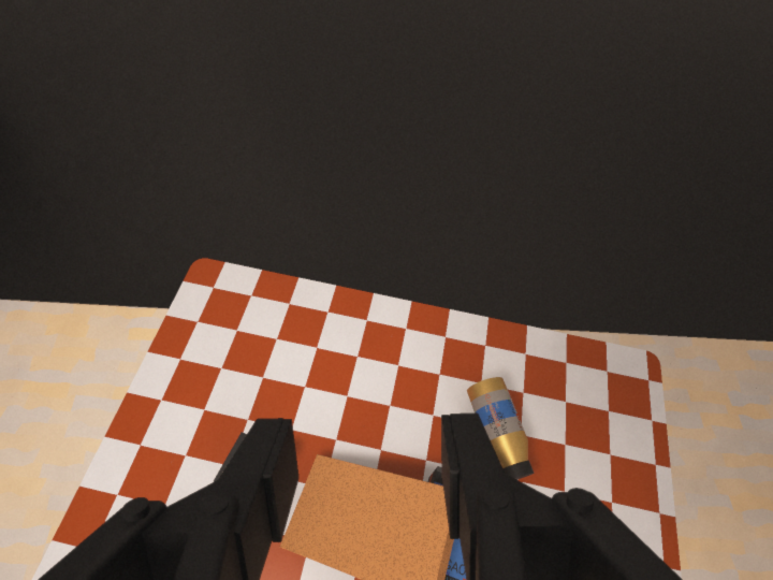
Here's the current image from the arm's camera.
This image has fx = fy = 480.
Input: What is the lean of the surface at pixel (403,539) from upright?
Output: 61 degrees
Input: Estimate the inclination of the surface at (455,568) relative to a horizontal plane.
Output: 0 degrees
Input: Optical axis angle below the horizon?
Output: 59 degrees
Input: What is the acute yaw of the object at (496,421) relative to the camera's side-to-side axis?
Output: 75 degrees
